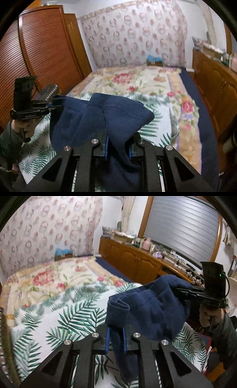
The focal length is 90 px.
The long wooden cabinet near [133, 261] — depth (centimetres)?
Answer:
145.3
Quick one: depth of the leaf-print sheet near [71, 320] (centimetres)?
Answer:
21.6
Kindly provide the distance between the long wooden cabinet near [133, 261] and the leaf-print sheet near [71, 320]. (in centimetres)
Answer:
145.3
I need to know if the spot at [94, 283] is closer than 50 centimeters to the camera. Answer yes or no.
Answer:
no
